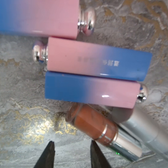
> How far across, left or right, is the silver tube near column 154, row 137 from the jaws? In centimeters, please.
right 6.9
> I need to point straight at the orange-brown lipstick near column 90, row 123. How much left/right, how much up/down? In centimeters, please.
right 1.4, up 2.7
